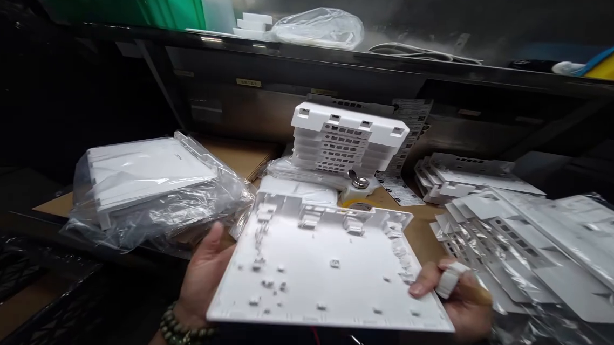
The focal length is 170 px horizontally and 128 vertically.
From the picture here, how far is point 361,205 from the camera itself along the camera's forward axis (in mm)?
421

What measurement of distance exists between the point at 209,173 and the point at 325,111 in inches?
10.38

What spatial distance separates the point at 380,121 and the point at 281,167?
30.0 centimetres

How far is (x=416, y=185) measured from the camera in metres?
0.572

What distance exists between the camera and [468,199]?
34.2 centimetres

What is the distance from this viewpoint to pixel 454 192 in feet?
1.472

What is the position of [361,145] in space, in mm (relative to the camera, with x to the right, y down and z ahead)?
(119, -77, 376)

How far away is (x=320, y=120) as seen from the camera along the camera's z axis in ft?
1.136

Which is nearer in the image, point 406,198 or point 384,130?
point 384,130

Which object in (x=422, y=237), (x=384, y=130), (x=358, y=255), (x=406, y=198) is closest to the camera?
(x=358, y=255)

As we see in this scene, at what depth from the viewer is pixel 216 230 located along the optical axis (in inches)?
7.95

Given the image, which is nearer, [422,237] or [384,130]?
[384,130]

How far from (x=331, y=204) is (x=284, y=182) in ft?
0.522

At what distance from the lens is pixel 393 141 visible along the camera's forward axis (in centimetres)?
34.6

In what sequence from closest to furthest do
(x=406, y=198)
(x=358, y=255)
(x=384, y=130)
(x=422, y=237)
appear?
(x=358, y=255), (x=384, y=130), (x=422, y=237), (x=406, y=198)

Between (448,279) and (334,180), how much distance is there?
1.148 feet

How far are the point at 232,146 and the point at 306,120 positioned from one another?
1.387 feet

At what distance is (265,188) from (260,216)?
258 millimetres

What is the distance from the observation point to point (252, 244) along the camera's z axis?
187mm

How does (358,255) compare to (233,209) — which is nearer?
(358,255)

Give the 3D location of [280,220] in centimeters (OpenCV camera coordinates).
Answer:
(-3.7, 8.8, 22.8)

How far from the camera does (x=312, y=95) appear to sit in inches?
17.73

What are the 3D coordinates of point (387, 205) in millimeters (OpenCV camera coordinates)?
(231, 127, 483)
